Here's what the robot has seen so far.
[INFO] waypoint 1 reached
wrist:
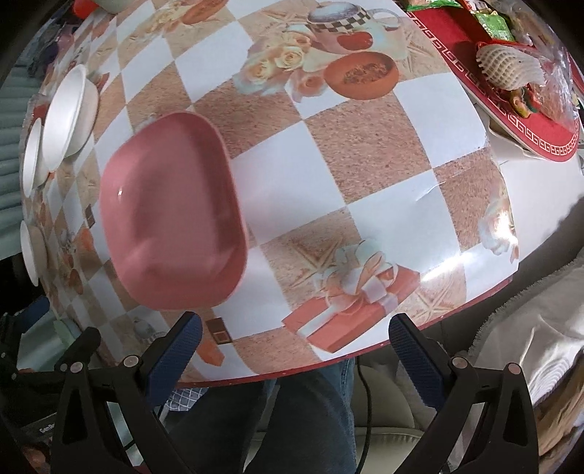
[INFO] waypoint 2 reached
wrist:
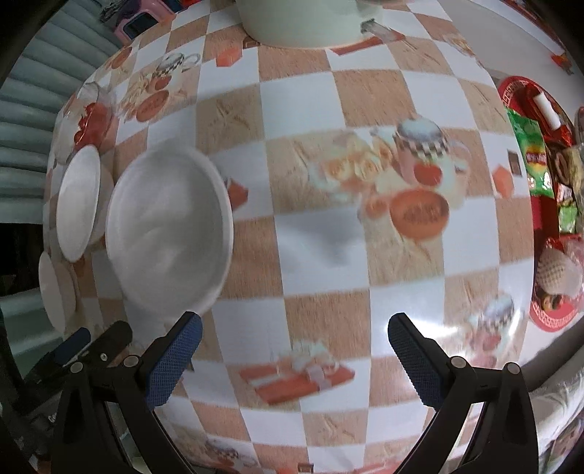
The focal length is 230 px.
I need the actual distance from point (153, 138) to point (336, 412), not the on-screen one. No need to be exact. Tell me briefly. Approximately 314 mm.
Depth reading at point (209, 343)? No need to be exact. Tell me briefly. Approximately 177 mm.
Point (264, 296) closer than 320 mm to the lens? yes
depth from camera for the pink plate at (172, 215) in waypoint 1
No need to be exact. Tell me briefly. Close to 160 mm.
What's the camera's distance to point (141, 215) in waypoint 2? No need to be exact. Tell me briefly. 169 mm from the camera.
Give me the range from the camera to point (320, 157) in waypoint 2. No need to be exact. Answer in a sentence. It's 150 mm away.
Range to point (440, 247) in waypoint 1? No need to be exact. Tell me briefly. 133 mm, roughly.
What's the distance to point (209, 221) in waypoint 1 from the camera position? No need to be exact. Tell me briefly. 156 mm, roughly.
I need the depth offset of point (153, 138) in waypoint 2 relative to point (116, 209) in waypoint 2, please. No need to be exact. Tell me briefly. 27 mm more distance.
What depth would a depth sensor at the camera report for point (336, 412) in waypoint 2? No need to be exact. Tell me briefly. Estimated at 163 mm.
